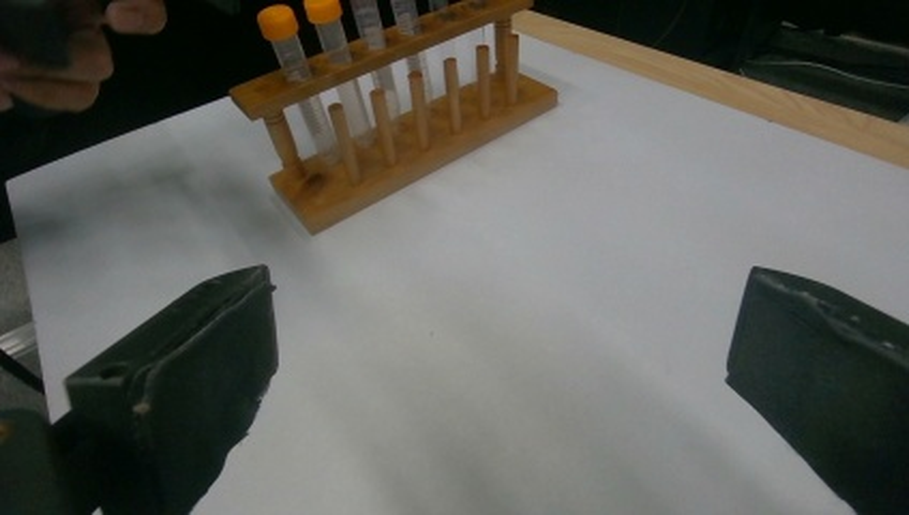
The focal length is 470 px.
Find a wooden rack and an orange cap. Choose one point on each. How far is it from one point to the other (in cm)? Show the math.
Wooden rack: pixel (449, 123), depth ≈ 37.3 cm
Orange cap: pixel (279, 26), depth ≈ 27.1 cm
Offset in the image plane ≈ 10.2 cm
Depth offset = 37.3 - 27.1 = 10.2 cm
Total distance = √(offset in the image plane² + depth offset²) = √(10.2² + 10.2²) = 14.4 cm
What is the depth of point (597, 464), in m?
0.20
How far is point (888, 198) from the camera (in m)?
0.29
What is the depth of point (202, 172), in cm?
38.3
